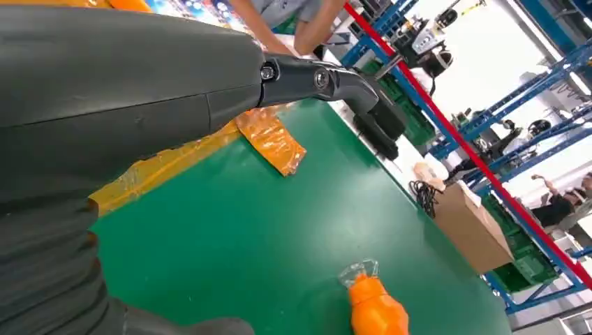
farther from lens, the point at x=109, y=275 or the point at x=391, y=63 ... the point at x=391, y=63
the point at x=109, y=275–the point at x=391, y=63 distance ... 2.33 m
